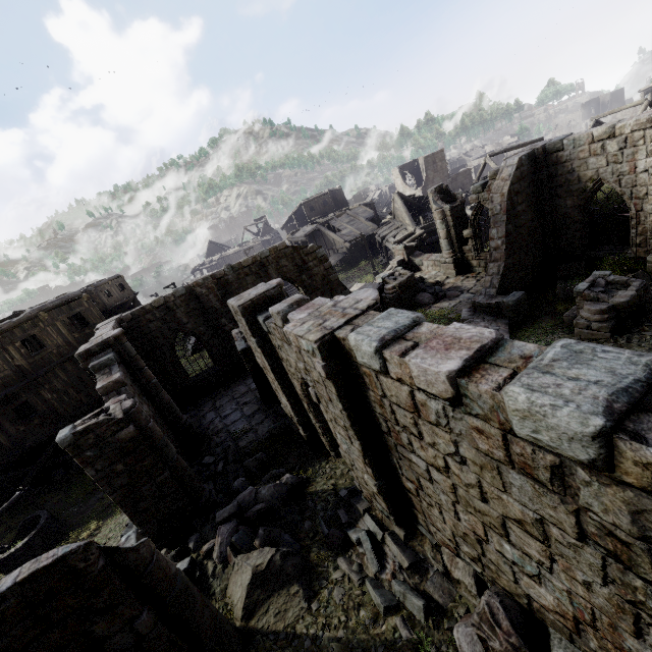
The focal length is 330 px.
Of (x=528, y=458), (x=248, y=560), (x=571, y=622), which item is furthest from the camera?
(x=248, y=560)

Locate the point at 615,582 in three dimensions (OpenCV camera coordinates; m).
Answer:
(2.35, 2.08, 2.64)

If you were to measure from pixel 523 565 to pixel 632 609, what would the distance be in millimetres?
1216

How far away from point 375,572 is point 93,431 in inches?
274

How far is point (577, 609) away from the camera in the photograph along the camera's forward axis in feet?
10.9

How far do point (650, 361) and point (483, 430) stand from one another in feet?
4.40

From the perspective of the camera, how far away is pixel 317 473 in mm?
9766

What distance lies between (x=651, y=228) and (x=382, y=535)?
1471 cm

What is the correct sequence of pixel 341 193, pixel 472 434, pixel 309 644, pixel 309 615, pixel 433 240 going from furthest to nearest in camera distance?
pixel 341 193
pixel 433 240
pixel 309 615
pixel 309 644
pixel 472 434

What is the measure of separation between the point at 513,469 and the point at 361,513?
5288mm

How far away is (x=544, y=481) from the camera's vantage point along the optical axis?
2.73 meters

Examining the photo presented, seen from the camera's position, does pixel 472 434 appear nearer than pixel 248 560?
Yes

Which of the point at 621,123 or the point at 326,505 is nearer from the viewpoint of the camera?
the point at 326,505

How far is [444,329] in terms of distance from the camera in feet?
12.0

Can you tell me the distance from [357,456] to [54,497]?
18.7 m

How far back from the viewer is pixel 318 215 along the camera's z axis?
53344mm

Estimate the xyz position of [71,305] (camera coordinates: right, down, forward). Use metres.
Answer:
(-14.62, -1.20, 18.75)

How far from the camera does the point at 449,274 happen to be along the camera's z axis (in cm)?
2083

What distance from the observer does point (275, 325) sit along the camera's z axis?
7.76 metres

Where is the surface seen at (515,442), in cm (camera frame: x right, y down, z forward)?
(162, 100, 278)

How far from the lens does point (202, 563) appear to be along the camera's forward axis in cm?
776

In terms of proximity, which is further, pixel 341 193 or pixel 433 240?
pixel 341 193

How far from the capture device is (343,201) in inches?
2156
